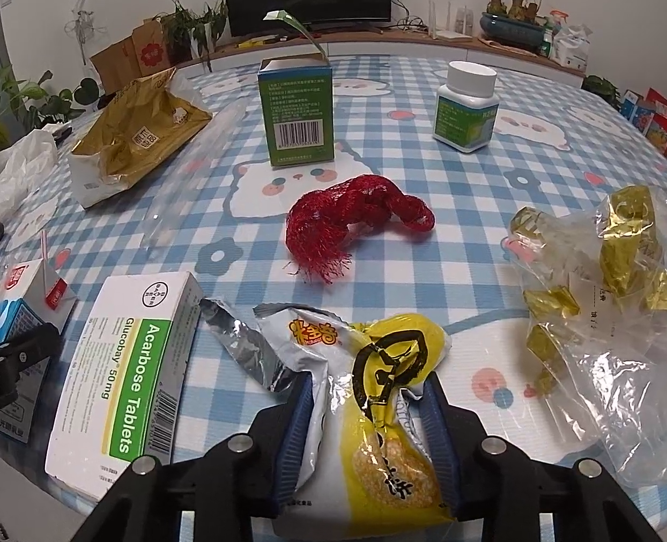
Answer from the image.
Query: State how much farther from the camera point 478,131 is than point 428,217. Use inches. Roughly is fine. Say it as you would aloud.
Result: Two inches
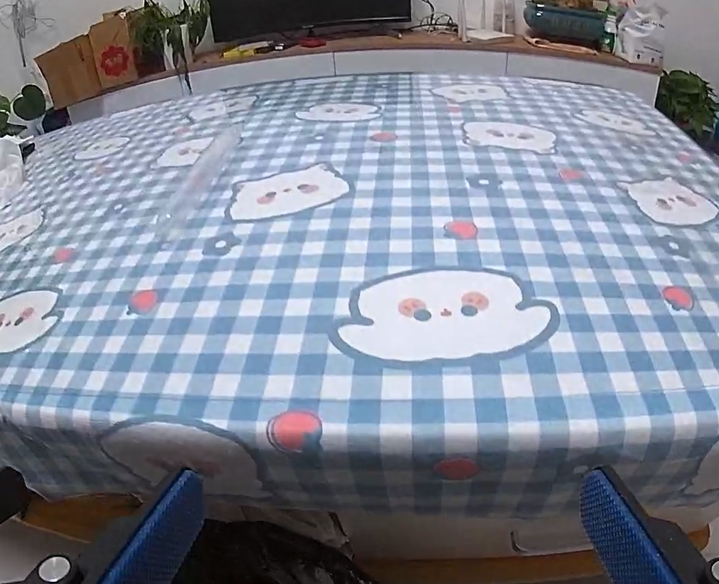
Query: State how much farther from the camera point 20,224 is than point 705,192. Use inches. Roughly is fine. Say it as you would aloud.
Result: Three inches
